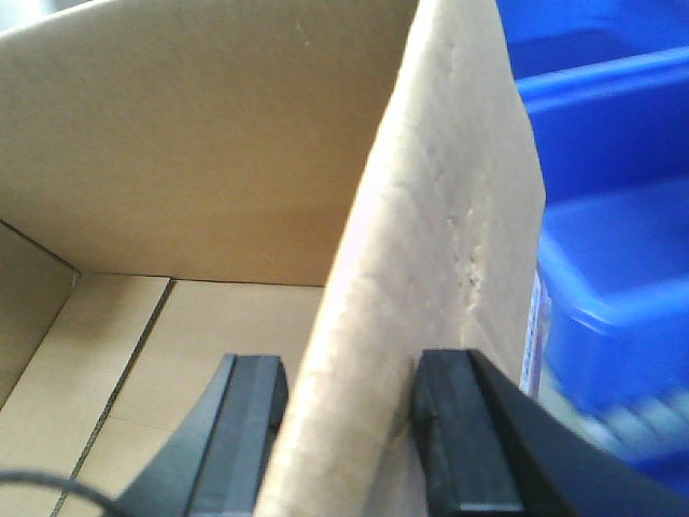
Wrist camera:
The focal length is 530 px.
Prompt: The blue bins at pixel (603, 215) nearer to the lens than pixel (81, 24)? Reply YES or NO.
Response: NO

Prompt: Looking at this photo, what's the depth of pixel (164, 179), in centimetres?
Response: 30.9 centimetres

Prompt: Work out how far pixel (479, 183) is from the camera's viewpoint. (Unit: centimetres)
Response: 14.8 centimetres

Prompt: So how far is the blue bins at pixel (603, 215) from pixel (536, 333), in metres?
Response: 0.502 metres

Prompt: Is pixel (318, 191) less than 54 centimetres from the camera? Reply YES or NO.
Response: YES

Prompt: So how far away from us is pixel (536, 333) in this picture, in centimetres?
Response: 27.2 centimetres

